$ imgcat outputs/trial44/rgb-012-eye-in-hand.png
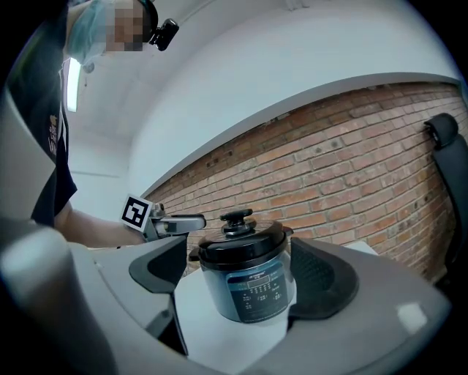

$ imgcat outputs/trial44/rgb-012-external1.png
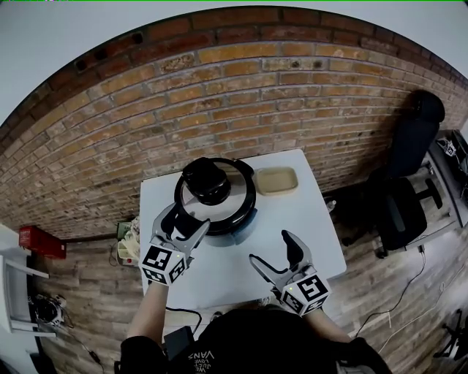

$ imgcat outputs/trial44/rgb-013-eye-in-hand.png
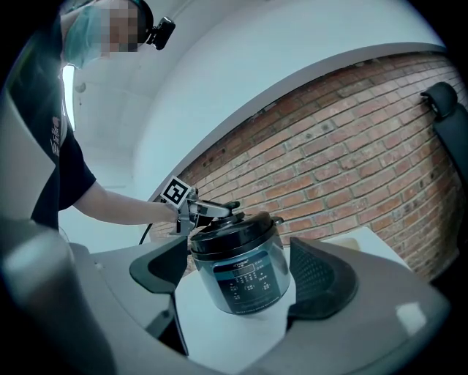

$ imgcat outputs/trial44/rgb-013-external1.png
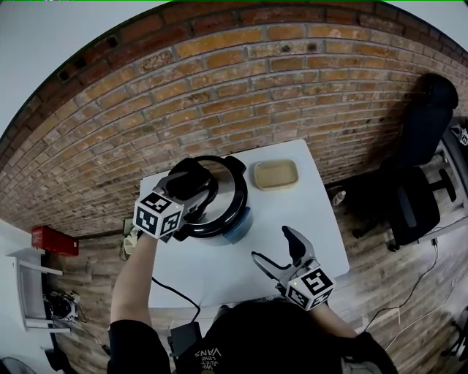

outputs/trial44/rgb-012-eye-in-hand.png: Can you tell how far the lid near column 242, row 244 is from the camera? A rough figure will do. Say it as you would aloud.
One hundred ninety-seven millimetres.
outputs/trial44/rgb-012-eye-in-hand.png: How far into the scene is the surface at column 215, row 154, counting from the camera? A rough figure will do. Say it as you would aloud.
Seven hundred twenty-eight millimetres.
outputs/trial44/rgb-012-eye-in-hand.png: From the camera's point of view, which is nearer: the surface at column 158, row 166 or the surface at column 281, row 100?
The surface at column 281, row 100.
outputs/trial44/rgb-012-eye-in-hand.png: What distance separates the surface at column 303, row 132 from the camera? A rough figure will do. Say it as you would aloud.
Four hundred fifty-six millimetres.
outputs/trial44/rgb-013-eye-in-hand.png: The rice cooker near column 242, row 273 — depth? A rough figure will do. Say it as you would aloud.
One hundred seventy-two millimetres.
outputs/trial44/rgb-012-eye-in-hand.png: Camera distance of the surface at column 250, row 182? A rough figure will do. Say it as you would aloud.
Five hundred ninety millimetres.
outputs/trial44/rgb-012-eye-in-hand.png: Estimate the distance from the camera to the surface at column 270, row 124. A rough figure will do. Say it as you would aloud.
Five hundred forty-two millimetres.
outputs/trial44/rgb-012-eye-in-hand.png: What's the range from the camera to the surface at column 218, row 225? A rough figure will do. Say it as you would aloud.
Six hundred eighty millimetres.
